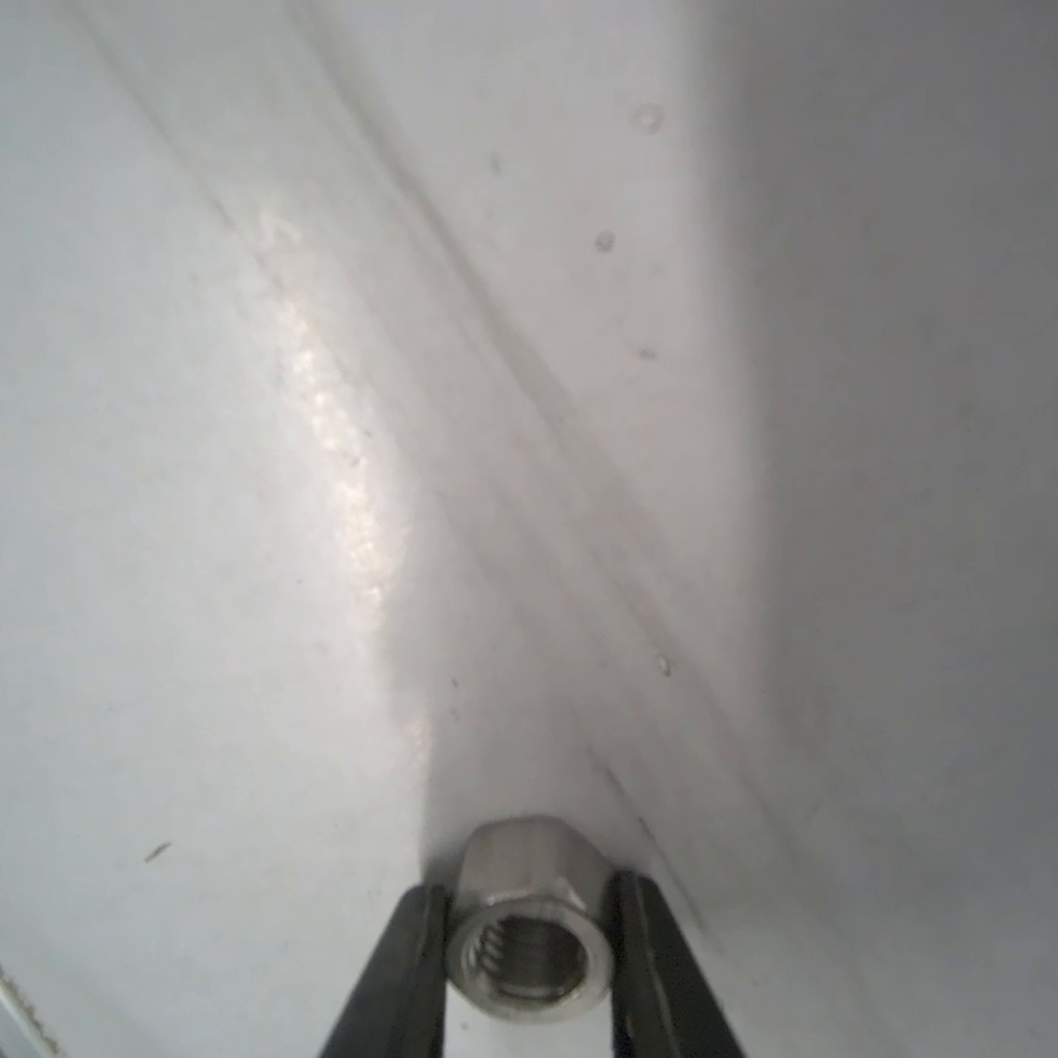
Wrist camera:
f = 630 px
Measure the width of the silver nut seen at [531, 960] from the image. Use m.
0.020 m
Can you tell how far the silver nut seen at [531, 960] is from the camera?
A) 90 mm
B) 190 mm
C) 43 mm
A) 90 mm
